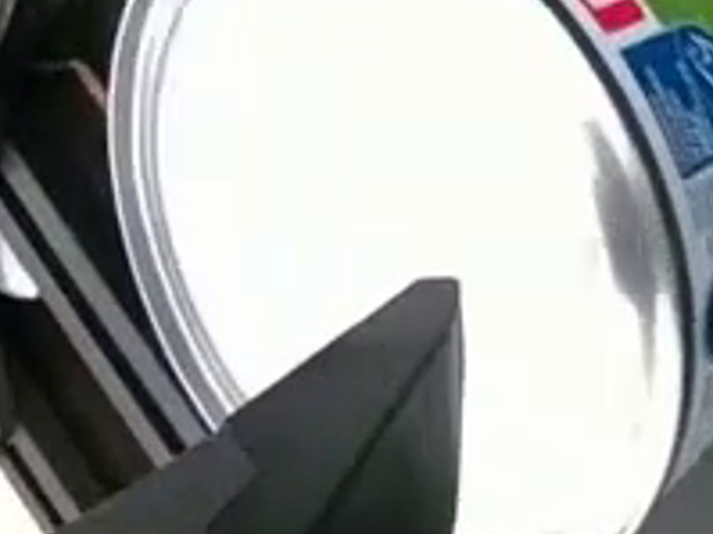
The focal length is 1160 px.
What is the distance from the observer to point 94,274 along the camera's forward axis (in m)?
0.201

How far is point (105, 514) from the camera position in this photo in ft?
0.229

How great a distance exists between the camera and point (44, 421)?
234 millimetres

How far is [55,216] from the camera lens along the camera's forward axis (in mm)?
204

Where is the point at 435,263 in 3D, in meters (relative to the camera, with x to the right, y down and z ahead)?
(0.009, -0.001, 0.132)

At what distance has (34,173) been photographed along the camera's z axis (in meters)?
0.205

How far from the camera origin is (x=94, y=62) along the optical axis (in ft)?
0.666

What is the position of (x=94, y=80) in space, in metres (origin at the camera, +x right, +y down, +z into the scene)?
(-0.044, -0.032, 0.204)

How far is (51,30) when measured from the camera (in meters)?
0.203

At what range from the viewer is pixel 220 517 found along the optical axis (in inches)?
2.66

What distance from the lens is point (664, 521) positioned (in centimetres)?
15.0
